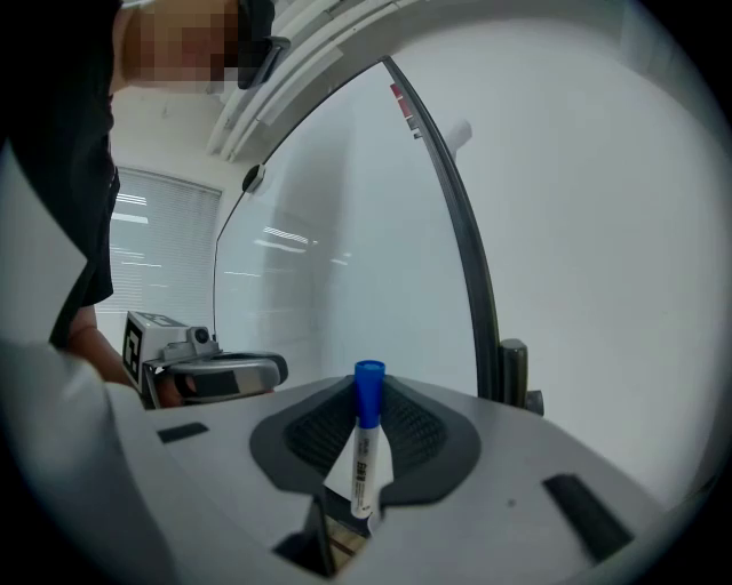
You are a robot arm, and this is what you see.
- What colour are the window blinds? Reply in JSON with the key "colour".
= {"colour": "grey"}
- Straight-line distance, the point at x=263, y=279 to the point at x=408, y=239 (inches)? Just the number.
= 14.0
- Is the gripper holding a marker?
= Yes, the gripper is holding a marker.
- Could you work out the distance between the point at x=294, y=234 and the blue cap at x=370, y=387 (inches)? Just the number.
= 11.6
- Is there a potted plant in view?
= No, there is no potted plant in view.
